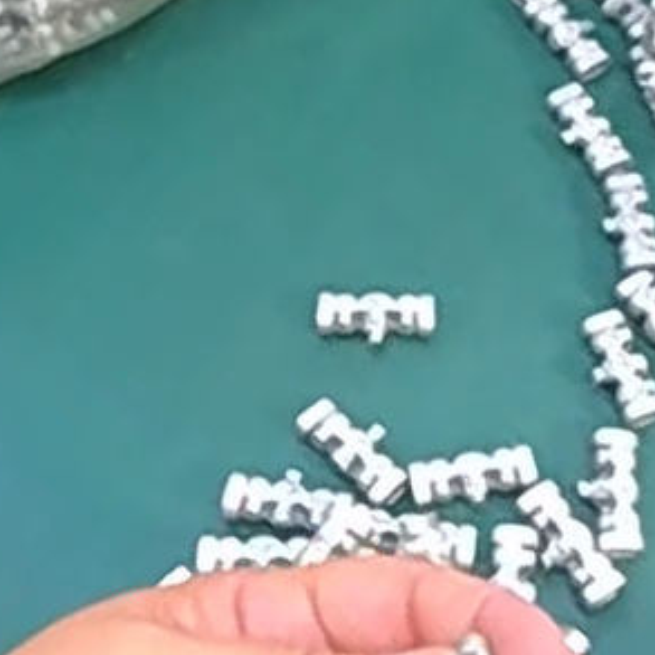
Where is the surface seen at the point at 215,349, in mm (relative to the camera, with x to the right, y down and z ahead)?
(-28, 5, 374)

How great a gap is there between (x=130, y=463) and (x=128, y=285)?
0.170 feet

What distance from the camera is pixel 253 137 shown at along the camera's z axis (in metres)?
0.411

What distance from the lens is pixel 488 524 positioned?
345mm

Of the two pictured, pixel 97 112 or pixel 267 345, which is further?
pixel 97 112

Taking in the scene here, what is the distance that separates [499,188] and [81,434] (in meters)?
0.128

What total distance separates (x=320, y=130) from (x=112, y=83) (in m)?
0.062

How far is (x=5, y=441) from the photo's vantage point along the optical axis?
363 mm

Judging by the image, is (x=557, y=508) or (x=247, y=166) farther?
(x=247, y=166)

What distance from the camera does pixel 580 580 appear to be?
0.338 metres

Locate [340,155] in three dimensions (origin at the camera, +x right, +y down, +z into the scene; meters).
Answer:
(0.004, -0.048, 0.406)

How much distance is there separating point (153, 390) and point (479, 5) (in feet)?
0.508

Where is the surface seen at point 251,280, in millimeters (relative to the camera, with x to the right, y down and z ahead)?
(-20, -12, 385)

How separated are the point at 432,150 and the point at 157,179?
0.077 metres

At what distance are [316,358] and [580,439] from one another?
6.8 cm

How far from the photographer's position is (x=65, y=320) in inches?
14.93

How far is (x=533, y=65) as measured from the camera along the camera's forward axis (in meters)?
0.416

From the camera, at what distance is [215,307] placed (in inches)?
14.99

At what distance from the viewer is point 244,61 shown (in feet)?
1.394

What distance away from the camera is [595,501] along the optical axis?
1.134 feet
